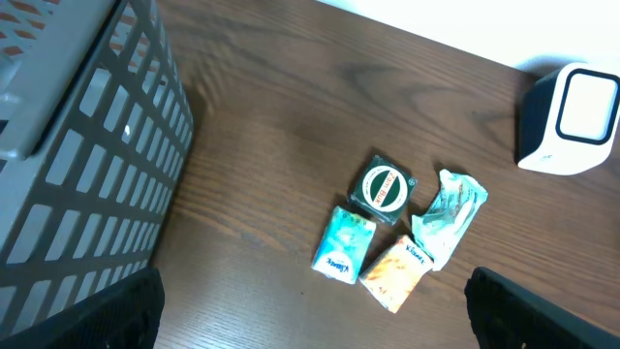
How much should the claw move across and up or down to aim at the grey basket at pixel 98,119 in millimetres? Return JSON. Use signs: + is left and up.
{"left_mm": 111, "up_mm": 27}
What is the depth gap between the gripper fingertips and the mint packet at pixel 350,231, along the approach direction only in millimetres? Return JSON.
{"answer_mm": 222}
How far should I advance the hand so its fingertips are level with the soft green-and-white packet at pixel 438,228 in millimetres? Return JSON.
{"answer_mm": 228}
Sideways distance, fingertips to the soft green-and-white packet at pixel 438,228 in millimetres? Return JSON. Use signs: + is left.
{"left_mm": -145}
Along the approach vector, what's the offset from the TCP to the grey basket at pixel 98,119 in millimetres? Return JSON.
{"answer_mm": 87}
